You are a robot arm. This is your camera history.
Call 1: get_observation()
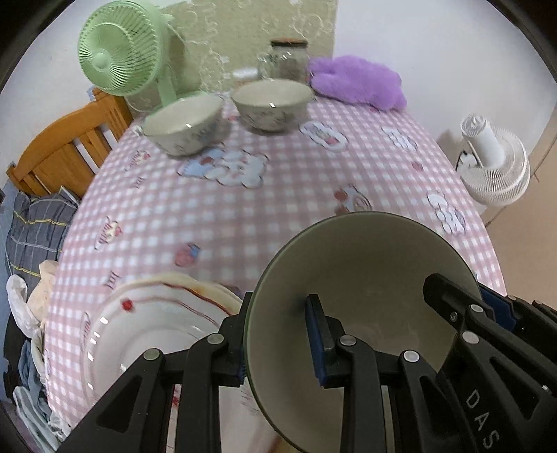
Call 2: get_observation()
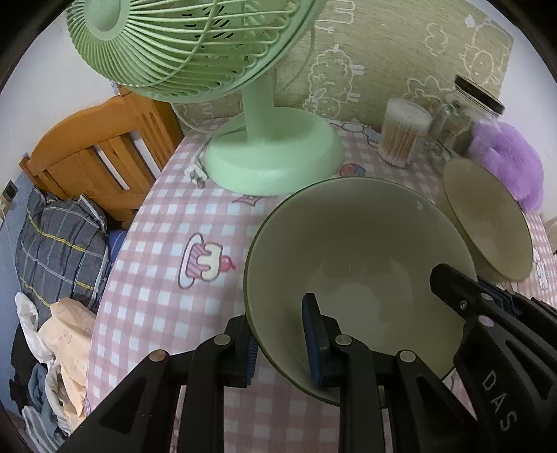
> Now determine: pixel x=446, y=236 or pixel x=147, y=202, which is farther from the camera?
Pixel x=147, y=202 is further away.
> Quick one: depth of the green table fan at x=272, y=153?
Its depth is about 0.216 m.
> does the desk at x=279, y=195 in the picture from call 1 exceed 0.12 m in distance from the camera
Yes
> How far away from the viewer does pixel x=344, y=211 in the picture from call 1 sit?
About 0.242 m from the camera.
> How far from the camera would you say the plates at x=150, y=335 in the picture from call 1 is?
The depth is 0.144 m.
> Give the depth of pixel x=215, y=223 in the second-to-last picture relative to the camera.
Estimated at 0.234 m.
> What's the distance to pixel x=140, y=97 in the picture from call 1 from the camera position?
Its depth is about 0.391 m.
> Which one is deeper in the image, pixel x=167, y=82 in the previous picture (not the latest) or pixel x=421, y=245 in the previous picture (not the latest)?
Pixel x=167, y=82 in the previous picture (not the latest), it's more distant.
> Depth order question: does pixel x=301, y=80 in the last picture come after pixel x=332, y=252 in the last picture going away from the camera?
Yes
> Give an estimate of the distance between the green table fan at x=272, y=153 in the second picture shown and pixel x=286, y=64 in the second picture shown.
About 0.154 m apart.
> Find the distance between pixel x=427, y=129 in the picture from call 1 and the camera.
Approximately 0.507 m.
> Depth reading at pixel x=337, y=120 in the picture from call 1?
That's 0.345 m.
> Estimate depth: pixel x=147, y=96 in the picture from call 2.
Roughly 0.119 m from the viewpoint.
